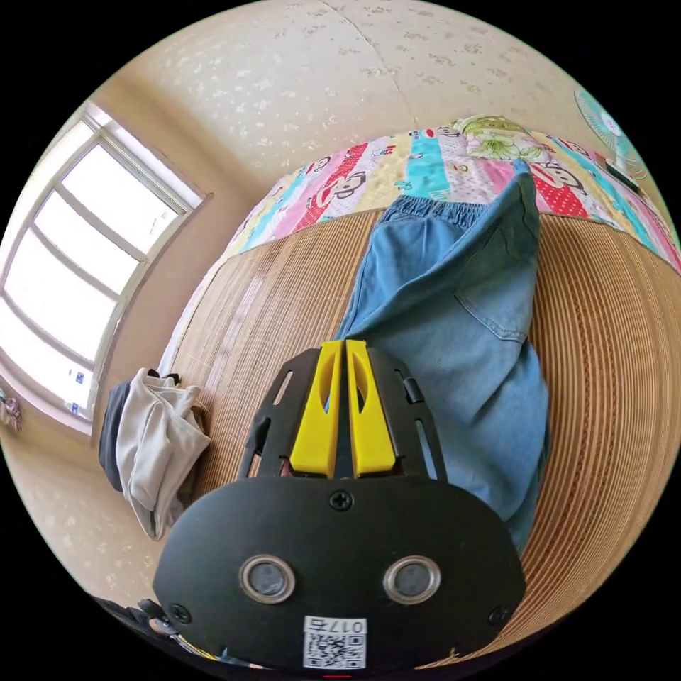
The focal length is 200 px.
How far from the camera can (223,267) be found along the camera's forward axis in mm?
671

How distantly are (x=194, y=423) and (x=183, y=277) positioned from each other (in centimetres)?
112.7

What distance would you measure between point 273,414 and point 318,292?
275mm

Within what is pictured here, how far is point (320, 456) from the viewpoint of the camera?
6.1cm

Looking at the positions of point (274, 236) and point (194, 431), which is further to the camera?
point (274, 236)

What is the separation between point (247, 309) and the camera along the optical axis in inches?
16.57

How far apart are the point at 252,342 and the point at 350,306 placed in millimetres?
208

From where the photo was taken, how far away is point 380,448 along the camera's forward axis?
63mm

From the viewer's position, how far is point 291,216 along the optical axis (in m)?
0.551

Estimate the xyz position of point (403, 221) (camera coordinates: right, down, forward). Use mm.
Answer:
(94, -187, 256)

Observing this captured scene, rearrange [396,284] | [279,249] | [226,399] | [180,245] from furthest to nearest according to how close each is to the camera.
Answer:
[180,245] > [279,249] > [226,399] > [396,284]

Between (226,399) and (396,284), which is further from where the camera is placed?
(226,399)

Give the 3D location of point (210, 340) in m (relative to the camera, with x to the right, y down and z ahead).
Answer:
(-0.347, -0.016, 0.465)

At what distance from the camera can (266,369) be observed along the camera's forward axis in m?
0.308

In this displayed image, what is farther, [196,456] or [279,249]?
[279,249]

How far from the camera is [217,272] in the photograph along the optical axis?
2.251ft

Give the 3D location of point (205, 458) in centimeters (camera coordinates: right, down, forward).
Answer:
(-26.4, 21.8, 29.9)

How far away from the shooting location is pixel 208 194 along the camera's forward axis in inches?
37.28

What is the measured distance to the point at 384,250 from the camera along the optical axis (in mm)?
251

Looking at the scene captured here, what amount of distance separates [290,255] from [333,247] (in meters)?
0.129

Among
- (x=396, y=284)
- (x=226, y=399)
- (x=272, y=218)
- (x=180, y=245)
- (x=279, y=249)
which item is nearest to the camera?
(x=396, y=284)

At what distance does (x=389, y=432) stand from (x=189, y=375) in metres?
0.595

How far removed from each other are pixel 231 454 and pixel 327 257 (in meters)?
0.388
